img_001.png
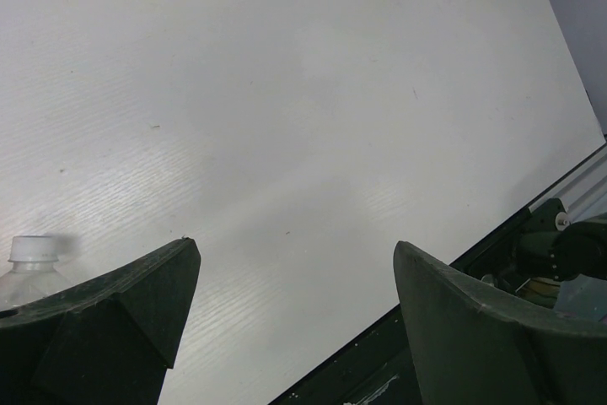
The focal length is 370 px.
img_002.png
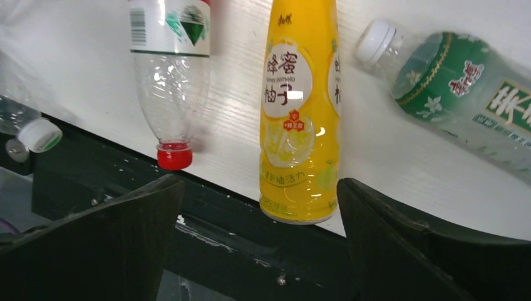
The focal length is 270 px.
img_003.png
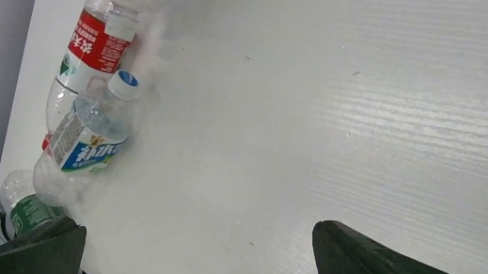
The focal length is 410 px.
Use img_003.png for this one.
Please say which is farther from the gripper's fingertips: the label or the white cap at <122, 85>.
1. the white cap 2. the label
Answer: 2
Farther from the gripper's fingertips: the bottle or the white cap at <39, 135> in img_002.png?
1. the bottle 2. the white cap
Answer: 2
